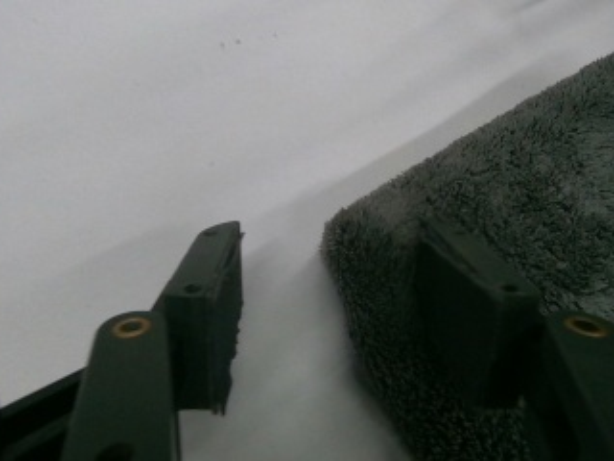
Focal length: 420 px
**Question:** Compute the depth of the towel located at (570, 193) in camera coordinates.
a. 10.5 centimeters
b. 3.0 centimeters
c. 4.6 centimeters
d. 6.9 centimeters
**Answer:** a.

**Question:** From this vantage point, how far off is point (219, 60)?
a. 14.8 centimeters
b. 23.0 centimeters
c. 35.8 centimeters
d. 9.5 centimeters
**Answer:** a.

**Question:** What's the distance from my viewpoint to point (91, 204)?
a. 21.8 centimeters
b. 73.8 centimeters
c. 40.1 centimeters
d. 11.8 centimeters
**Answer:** d.

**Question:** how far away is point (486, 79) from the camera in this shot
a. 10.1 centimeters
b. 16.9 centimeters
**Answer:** b.

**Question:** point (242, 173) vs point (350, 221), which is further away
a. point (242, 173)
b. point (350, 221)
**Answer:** a.

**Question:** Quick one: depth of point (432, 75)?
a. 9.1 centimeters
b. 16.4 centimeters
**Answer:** b.

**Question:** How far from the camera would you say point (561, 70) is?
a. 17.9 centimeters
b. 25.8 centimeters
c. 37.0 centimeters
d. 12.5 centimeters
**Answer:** a.

